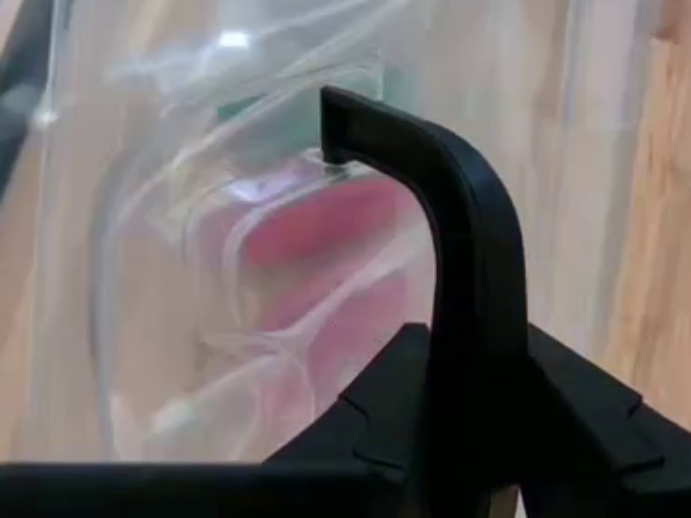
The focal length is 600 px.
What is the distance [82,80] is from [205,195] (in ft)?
0.364

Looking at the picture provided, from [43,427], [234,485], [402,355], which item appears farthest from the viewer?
[43,427]

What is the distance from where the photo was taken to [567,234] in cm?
38.8

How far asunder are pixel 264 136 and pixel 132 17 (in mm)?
121

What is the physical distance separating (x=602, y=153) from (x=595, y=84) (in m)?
0.050

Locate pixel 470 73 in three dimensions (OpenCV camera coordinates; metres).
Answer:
(0.086, -0.126, 0.401)

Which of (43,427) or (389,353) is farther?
(43,427)

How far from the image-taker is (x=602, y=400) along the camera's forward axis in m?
0.071

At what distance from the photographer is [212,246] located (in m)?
0.383

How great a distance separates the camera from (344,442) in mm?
66

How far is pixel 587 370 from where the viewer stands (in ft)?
0.267

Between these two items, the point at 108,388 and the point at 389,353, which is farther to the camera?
the point at 108,388

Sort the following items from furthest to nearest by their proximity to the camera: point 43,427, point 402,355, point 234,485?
point 43,427 > point 402,355 > point 234,485

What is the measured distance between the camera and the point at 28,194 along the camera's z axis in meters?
0.386

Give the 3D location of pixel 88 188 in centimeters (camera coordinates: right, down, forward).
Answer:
(-15.9, -4.4, 38.8)

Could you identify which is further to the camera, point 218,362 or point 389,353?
point 218,362

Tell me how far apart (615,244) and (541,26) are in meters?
0.160

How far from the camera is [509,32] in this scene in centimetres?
40.5

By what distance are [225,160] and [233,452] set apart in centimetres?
18.0

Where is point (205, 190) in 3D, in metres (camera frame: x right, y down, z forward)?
(-0.087, -0.043, 0.388)

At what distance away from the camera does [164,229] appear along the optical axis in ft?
1.261

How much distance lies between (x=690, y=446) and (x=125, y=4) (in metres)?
0.437

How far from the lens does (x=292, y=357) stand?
374 mm
